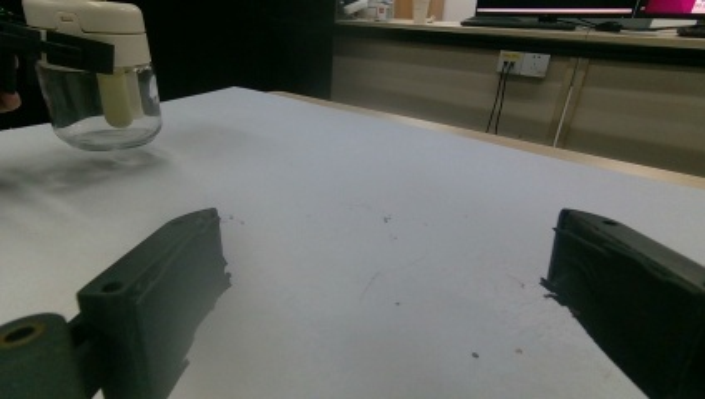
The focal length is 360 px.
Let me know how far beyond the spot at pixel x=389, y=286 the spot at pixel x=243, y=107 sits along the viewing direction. 33.7 cm
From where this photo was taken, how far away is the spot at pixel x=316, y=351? 17.1 cm
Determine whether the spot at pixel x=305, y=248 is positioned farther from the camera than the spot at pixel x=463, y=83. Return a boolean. False
